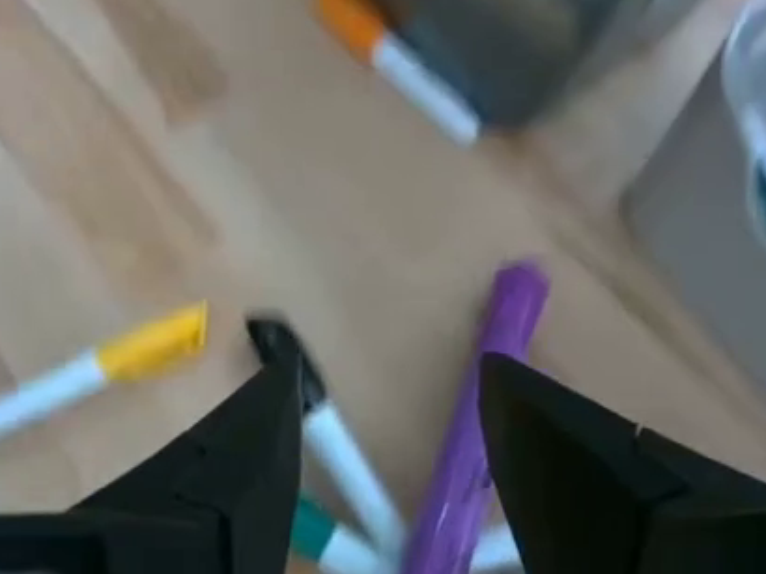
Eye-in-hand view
**Measure how far the orange-capped marker at <397, 62> is from the gripper's fingertips. Roughly is fine.**
roughly 16 cm

